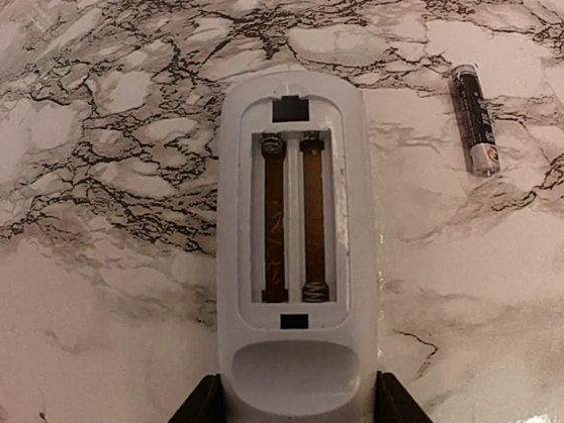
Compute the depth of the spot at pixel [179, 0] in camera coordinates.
142 millimeters
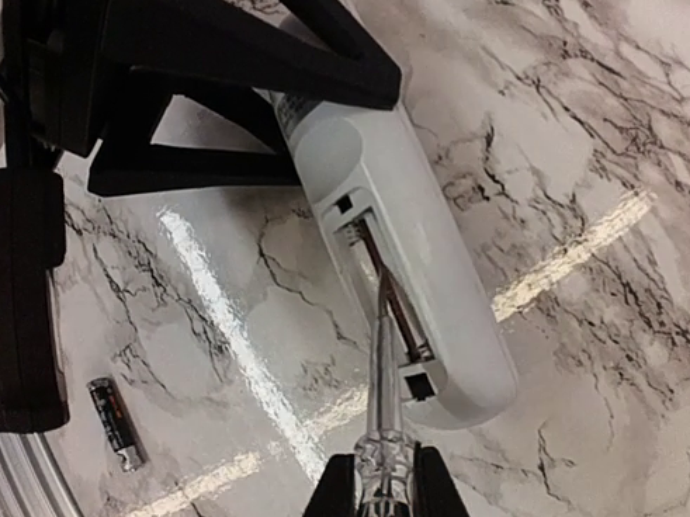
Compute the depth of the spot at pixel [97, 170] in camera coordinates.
135 millimeters
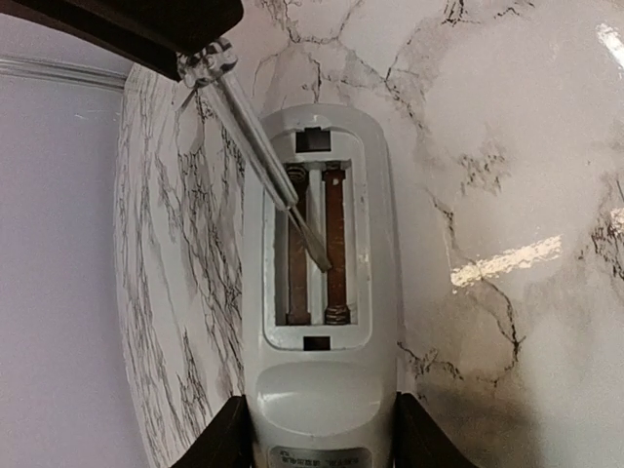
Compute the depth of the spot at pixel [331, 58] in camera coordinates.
134 millimeters
